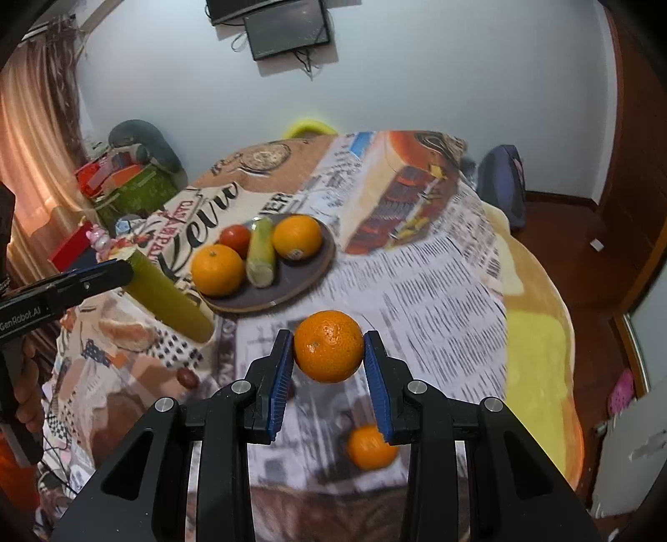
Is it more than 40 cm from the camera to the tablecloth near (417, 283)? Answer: no
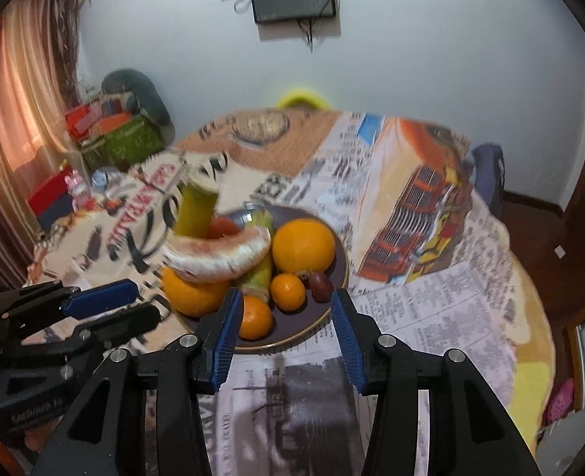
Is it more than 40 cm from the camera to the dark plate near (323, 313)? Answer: no
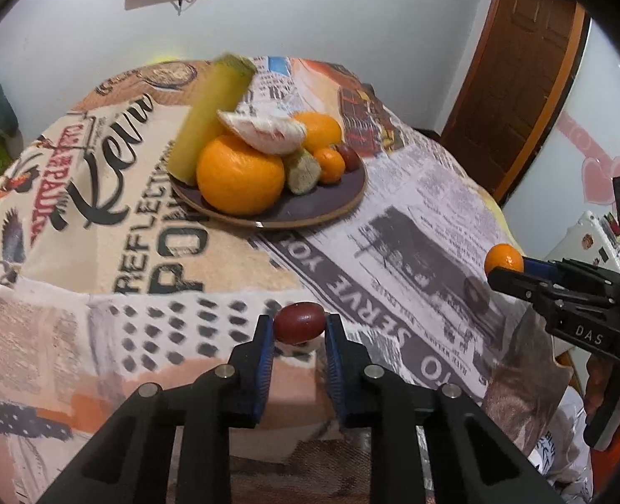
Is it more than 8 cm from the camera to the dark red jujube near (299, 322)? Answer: yes
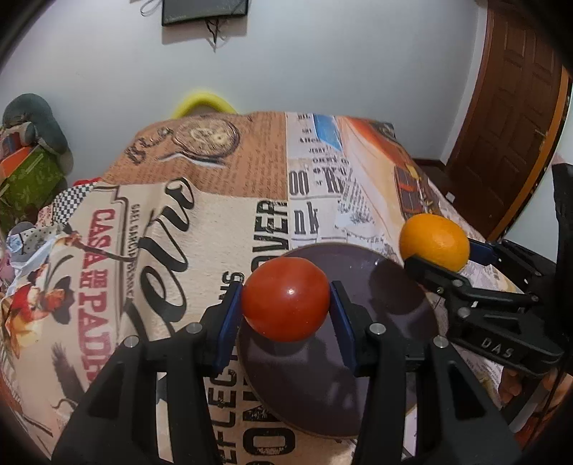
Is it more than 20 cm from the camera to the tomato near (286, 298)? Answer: no
